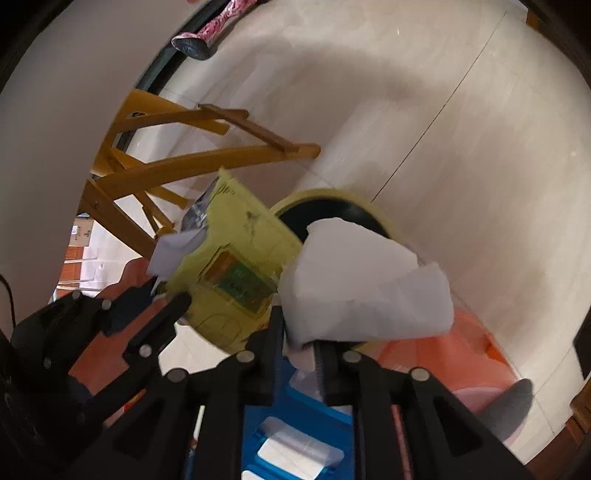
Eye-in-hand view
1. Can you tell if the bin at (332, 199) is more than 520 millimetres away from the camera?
no
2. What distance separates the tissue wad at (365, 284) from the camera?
9.5 centimetres
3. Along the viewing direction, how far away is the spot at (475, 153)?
35.6 centimetres
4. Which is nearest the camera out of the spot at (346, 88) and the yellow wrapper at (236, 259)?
the yellow wrapper at (236, 259)
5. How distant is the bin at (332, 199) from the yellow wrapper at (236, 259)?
19.0 centimetres
